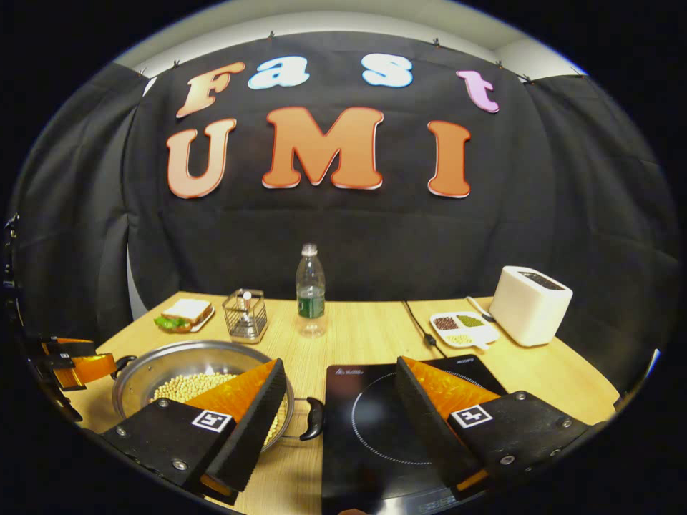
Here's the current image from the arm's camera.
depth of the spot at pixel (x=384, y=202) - 67 cm.
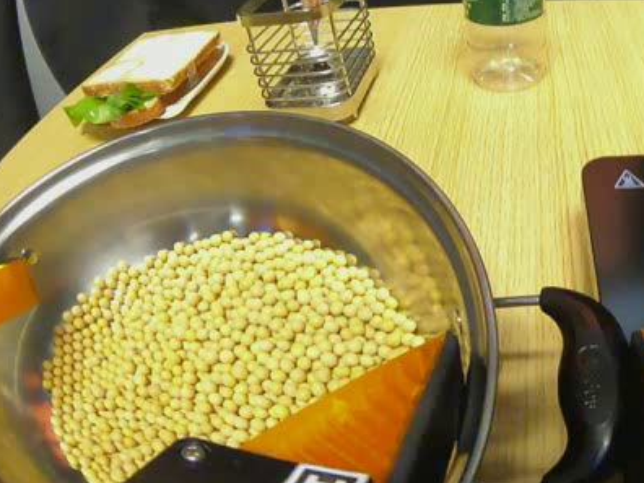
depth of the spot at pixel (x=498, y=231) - 27 cm.
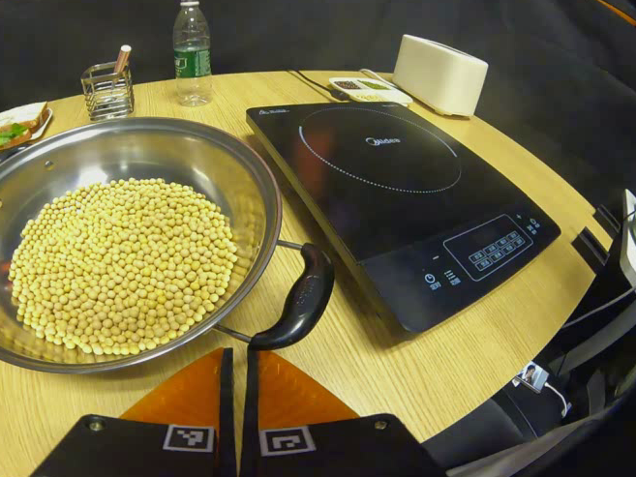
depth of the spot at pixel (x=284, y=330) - 15 cm.
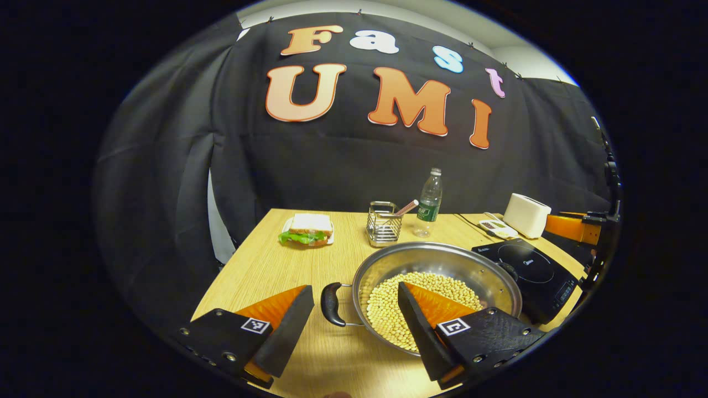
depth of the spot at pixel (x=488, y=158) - 72 cm.
